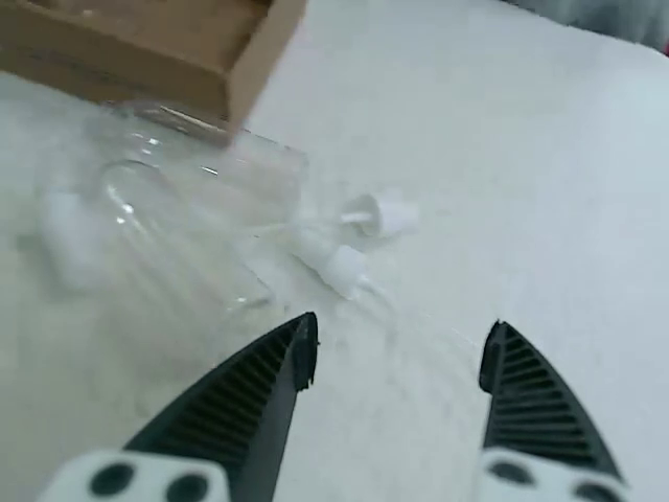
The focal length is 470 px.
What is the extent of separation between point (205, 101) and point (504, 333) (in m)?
0.192

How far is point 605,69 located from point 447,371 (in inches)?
12.69

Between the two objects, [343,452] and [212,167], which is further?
[212,167]

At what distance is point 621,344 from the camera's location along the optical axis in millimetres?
258

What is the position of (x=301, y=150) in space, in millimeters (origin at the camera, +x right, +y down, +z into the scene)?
(-26, -61, 285)

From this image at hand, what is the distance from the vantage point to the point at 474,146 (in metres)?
0.318

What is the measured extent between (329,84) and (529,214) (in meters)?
0.157

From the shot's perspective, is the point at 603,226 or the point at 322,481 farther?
the point at 603,226

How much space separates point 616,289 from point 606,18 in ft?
0.859

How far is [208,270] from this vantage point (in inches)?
9.20

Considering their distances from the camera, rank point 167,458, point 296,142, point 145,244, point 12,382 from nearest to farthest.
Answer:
point 167,458
point 12,382
point 145,244
point 296,142

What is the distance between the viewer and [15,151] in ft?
0.806

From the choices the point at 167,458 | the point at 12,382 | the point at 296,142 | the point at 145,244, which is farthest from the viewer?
the point at 296,142

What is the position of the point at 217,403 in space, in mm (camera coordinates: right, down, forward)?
(-25, 30, 94)

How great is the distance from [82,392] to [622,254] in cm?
30.2

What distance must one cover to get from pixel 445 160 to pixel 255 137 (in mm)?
122

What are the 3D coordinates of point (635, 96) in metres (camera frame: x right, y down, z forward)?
(0.238, -0.127, 0.388)

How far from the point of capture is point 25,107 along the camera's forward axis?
26.1cm

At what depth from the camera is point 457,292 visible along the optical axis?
255mm

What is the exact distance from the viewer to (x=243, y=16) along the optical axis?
0.337 metres

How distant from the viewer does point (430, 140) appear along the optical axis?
31.2 cm

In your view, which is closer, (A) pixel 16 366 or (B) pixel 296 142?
(A) pixel 16 366

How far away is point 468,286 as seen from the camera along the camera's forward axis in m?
0.259
